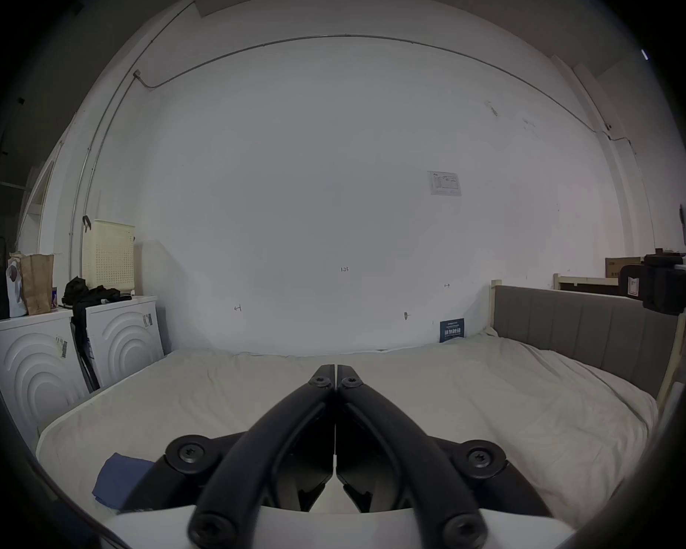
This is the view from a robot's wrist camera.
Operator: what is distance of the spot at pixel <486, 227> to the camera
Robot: Approximately 116.3 cm.
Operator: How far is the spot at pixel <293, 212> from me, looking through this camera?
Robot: Approximately 113.4 cm.
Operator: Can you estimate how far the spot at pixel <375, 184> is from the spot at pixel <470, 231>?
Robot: Approximately 66.5 cm.
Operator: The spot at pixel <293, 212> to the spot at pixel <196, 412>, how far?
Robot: Approximately 105.2 cm.
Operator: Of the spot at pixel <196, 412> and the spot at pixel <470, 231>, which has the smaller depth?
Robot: The spot at pixel <196, 412>.
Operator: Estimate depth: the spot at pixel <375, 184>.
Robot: Approximately 114.2 cm.
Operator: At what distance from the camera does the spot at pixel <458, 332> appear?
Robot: Approximately 116.3 cm.
